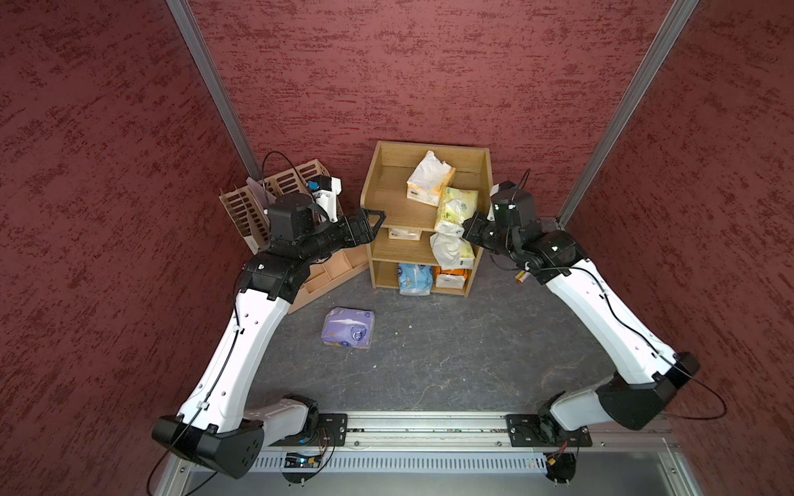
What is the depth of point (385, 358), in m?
0.875
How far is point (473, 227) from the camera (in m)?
0.618
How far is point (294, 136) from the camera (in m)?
0.988
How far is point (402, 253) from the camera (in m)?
0.902
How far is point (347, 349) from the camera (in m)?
0.885
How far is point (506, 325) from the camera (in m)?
0.942
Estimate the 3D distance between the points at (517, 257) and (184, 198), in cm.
80.9
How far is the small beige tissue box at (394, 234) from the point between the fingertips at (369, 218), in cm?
26.1
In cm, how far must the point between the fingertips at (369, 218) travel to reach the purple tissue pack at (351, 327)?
36.6
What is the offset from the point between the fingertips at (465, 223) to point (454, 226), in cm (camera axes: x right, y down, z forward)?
-2.8, 0.7, -0.2
